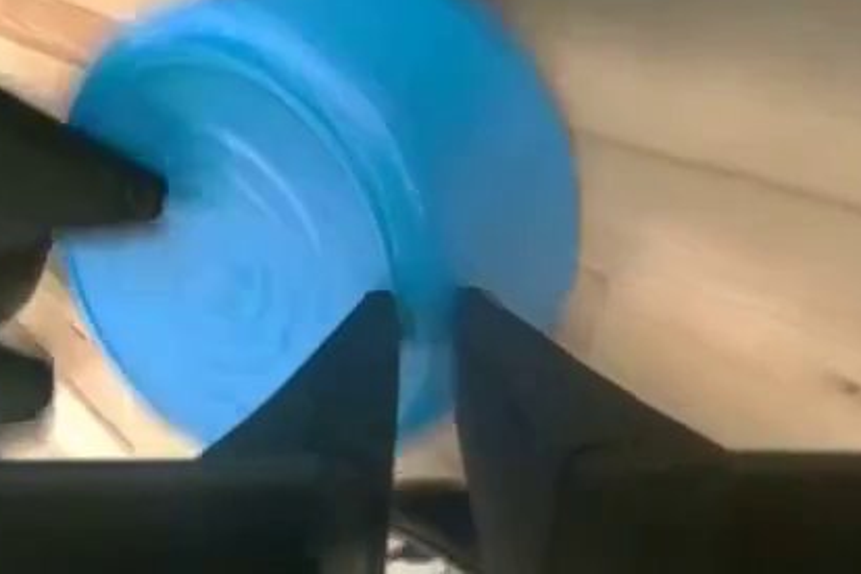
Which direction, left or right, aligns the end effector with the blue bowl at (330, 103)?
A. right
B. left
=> B
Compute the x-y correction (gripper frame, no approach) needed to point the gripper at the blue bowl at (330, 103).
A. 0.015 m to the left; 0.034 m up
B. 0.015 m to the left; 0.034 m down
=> A
